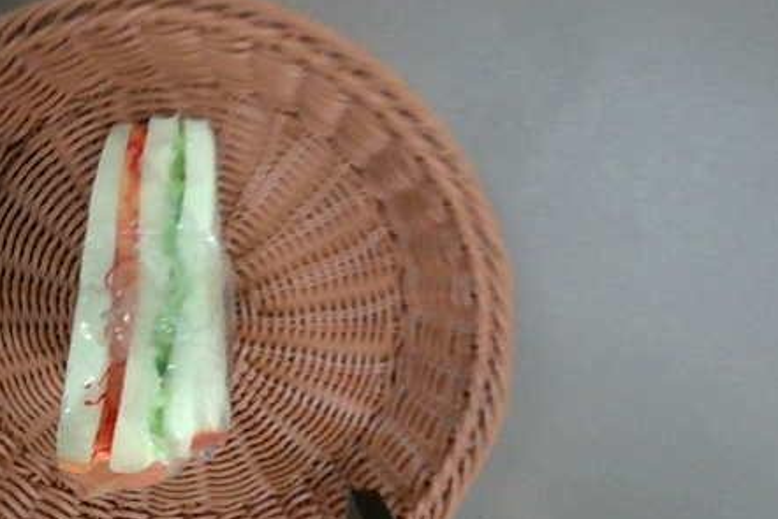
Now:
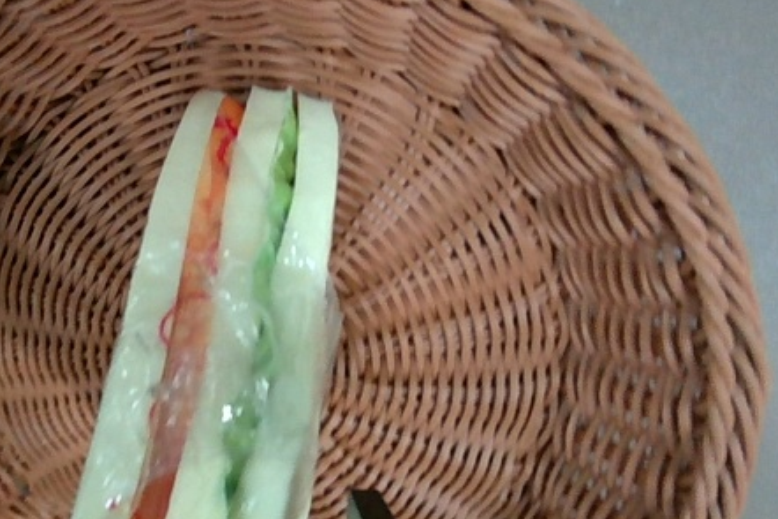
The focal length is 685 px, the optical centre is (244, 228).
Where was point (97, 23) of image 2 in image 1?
[36, 87]
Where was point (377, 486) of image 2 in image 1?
[285, 393]
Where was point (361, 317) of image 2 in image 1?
[252, 269]
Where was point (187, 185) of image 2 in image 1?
[112, 189]
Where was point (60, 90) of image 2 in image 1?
[14, 137]
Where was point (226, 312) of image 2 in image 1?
[147, 264]
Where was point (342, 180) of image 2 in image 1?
[223, 174]
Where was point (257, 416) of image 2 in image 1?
[173, 322]
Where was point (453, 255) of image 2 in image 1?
[308, 217]
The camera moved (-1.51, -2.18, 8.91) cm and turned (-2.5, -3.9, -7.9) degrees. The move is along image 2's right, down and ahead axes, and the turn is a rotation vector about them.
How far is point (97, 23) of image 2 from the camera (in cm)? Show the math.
Match in image 1: (36, 87)
Lens distortion: small
With the camera's turn undone = (36, 87) rotated by (2.5, 3.9, 7.9) degrees = (107, 34)
Parallax in y = 34 − 23 = 11 px
Pixels from centre = 34 − 228 = -194 px
Depth = (focal length × move down − pixels from centre × move ahead) ÷ parallax = (685 × (-2.18) − (-194) × 8.91) ÷ 11 = (-1493.3 − (-1728.54)) ÷ 11 = 235.24 ÷ 11 = 21.4 cm
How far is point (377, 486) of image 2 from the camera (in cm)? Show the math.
Match in image 1: (285, 393)
Lens distortion: small
With the camera's turn undone = (285, 393) rotated by (2.5, 3.9, 7.9) degrees = (310, 370)
Parallax in y = 370 − 486 = -116 px
Pixels from centre = 370 − 228 = 142 px
Depth = (focal length × move down − pixels from centre × move ahead) ÷ parallax = (685 × (-2.18) − 142 × 8.91) ÷ (-116) = (-1493.3 − 1265.22) ÷ (-116) = -2758.52 ÷ (-116) = 23.8 cm
